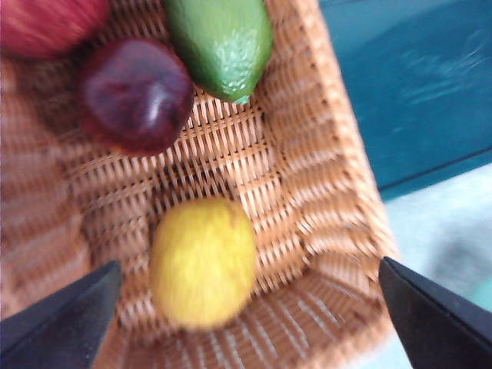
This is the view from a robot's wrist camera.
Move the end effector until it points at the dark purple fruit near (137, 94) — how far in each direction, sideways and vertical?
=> Jog 0.055 m to the left and 0.053 m up.
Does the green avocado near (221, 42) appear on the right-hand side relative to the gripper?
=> no
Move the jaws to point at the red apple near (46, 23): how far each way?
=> The offset is 0.095 m to the left and 0.084 m up.
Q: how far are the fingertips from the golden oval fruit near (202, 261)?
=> 0.060 m away.
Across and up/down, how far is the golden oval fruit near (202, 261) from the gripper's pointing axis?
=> To line the gripper up with the golden oval fruit near (202, 261) in its own frame, it should move 0.026 m to the left and 0.027 m down.
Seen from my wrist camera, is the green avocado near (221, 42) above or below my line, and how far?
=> Roughly 0.077 m up.
